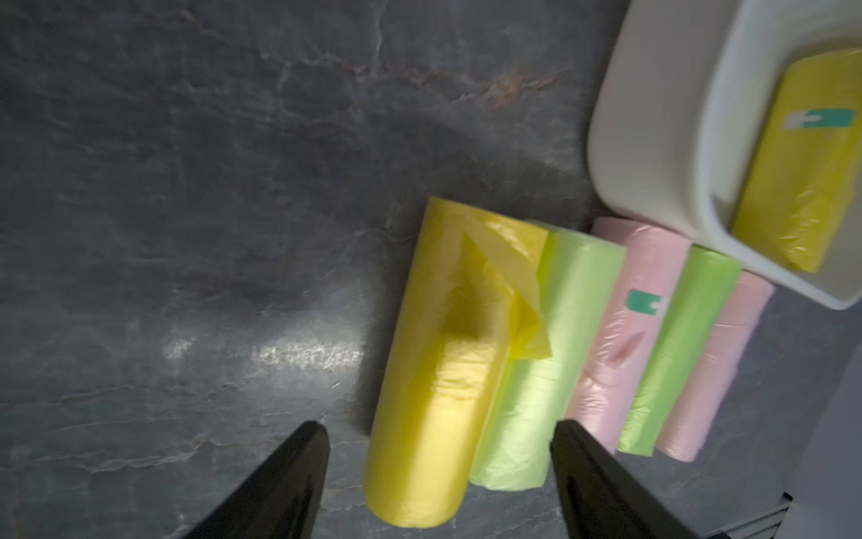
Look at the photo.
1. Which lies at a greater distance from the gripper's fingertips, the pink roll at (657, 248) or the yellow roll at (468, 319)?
pink roll
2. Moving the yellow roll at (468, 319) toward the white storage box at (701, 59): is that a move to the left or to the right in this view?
right
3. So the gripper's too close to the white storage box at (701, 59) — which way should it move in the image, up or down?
down
